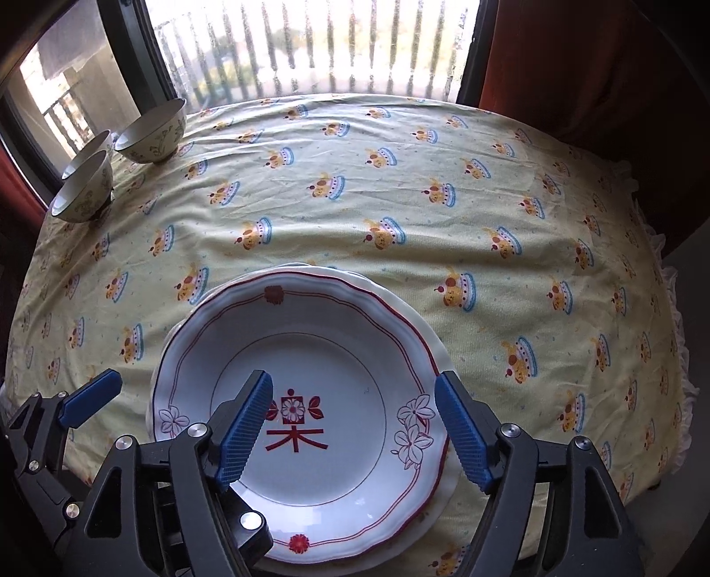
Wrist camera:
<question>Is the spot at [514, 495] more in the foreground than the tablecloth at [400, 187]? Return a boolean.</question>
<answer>true</answer>
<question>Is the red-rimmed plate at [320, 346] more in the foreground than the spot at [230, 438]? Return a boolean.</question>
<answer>false</answer>
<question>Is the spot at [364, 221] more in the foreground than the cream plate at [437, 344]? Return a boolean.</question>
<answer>false</answer>
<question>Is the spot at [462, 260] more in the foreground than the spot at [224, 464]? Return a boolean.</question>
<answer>false</answer>
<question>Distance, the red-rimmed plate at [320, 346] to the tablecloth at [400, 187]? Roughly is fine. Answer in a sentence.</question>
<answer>The Euclidean distance from the red-rimmed plate at [320, 346] to the tablecloth at [400, 187] measures 185 millimetres.</answer>
